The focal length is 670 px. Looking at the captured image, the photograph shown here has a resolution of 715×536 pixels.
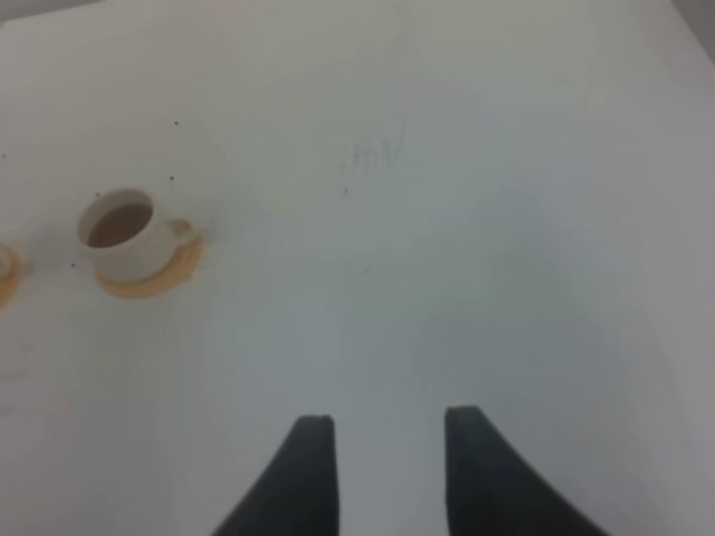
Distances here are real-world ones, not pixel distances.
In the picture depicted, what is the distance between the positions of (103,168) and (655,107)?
0.440 m

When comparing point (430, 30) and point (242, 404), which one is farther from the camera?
point (430, 30)

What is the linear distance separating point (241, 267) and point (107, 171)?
165 millimetres

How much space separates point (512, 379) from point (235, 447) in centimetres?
16.5

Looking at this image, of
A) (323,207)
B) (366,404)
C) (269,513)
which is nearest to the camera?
(269,513)

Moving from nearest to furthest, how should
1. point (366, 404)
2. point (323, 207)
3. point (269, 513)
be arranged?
point (269, 513) < point (366, 404) < point (323, 207)

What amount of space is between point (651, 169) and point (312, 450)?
45.4cm

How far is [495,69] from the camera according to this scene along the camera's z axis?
0.575m

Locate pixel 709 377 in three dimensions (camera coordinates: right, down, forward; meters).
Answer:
(0.200, 0.059, 0.383)

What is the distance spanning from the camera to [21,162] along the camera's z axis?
57.1 centimetres

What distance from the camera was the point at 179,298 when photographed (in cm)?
46.2

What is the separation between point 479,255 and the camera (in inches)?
17.98

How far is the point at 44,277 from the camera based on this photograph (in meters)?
0.490

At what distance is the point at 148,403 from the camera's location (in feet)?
1.361

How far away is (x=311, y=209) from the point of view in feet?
1.639

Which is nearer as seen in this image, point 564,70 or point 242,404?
point 242,404

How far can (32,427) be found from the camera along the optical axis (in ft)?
1.358

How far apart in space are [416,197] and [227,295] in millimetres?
155

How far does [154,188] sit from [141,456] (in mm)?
226

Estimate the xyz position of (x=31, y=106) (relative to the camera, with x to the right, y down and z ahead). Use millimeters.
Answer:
(-294, -151, 620)

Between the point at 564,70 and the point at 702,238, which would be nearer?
the point at 702,238

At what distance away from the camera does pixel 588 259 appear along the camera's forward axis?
44.5 cm

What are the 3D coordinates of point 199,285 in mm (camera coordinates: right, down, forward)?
(-107, 9, 465)
